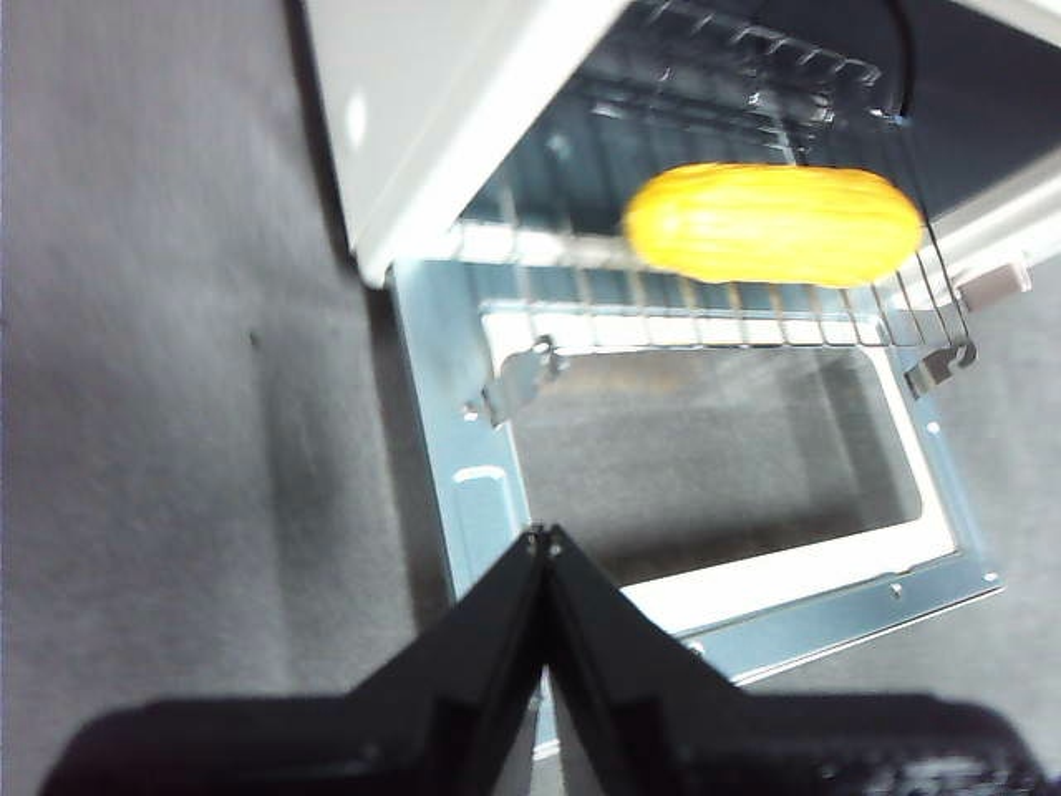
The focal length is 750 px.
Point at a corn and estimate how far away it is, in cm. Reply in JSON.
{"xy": [713, 223], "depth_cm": 27.1}
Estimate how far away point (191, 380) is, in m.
0.240
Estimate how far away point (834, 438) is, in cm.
40.5
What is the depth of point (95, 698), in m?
0.200
